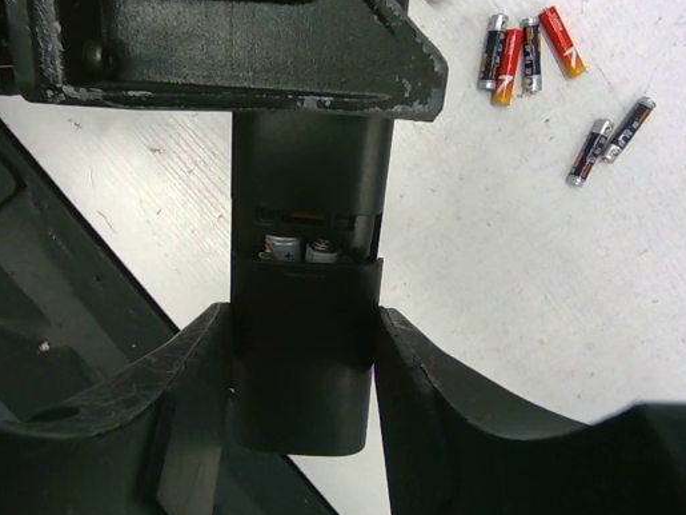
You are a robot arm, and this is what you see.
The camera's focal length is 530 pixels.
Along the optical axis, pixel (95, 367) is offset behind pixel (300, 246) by 8.7 in.
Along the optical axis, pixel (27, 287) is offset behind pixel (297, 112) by 8.6 in.
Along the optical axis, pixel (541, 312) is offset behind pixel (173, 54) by 10.0 in.
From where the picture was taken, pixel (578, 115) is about 13.0 in away.
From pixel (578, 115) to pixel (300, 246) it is 10.4 in.
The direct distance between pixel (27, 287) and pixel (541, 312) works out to 13.7 in.
